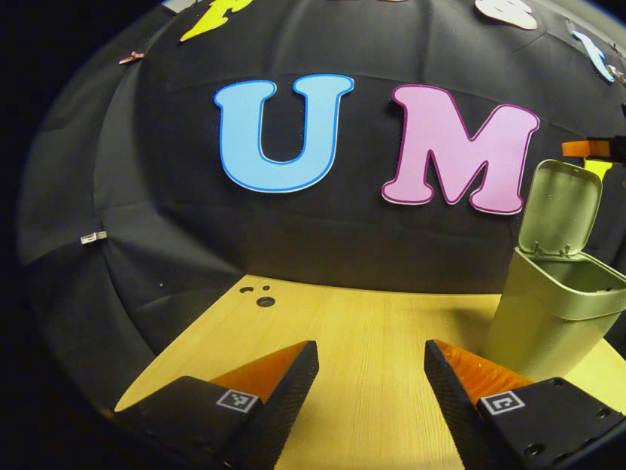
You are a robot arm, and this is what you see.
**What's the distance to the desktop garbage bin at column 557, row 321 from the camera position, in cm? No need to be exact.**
17

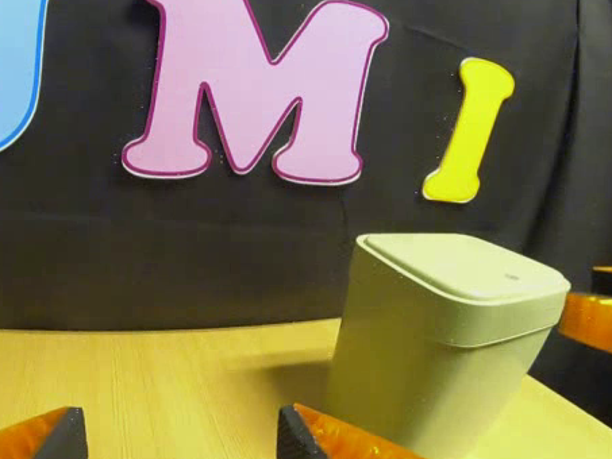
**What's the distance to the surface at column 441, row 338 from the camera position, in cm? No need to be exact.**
35

